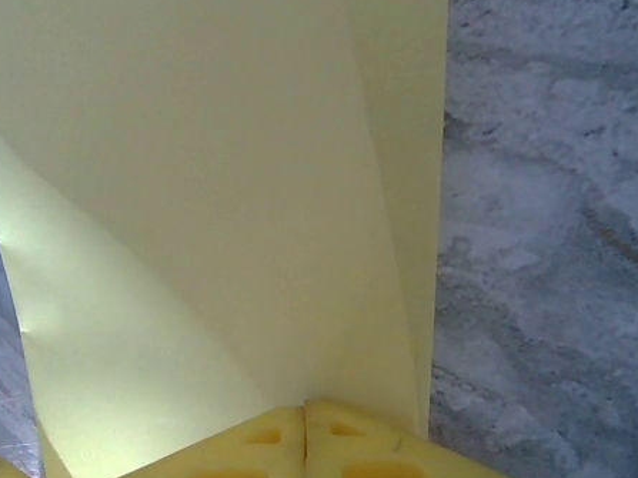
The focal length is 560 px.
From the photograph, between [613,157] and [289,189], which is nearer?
[613,157]

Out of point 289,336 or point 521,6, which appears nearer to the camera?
point 521,6

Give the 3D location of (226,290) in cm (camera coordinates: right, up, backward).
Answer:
(-1.6, -0.9, -9.7)

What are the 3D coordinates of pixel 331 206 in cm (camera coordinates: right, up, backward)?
(0.2, 0.5, -8.3)

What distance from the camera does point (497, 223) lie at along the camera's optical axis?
0.07 m

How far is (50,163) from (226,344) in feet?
0.17

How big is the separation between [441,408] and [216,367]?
0.138 ft

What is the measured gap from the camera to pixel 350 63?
0.252 feet

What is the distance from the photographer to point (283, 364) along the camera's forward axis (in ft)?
0.31

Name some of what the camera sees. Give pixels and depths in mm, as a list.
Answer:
- paper (199, 121): 91 mm

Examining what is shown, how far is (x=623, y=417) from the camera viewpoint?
0.232 ft

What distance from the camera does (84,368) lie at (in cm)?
12.4

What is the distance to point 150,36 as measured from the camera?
0.301ft

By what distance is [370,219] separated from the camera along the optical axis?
0.08 metres

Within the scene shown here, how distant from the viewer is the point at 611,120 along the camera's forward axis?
64mm

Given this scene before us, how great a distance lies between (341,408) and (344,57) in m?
0.05

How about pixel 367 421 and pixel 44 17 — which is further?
pixel 44 17

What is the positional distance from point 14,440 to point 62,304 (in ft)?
0.18
